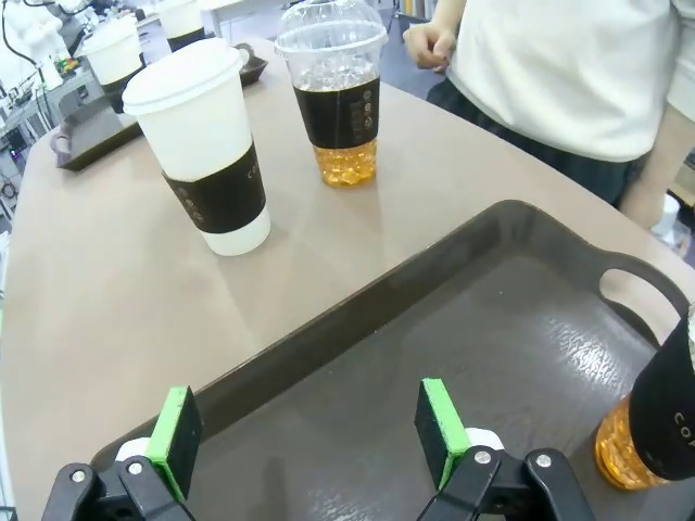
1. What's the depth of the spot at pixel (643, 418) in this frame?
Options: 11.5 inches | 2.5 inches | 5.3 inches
5.3 inches
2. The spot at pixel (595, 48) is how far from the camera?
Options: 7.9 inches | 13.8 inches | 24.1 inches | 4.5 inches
13.8 inches
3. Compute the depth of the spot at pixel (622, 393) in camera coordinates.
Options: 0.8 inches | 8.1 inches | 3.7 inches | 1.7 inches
8.1 inches
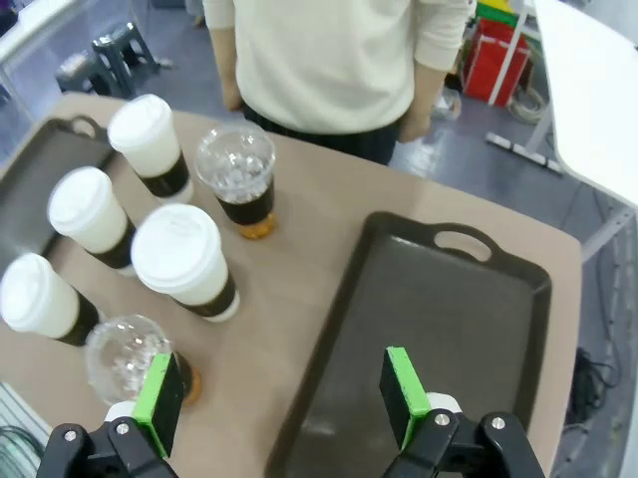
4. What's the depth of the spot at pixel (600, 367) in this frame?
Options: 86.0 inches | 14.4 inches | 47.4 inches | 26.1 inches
47.4 inches
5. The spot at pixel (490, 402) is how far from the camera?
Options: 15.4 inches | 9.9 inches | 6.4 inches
15.4 inches
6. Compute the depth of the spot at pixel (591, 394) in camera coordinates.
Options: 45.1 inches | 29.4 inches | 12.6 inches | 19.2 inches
45.1 inches
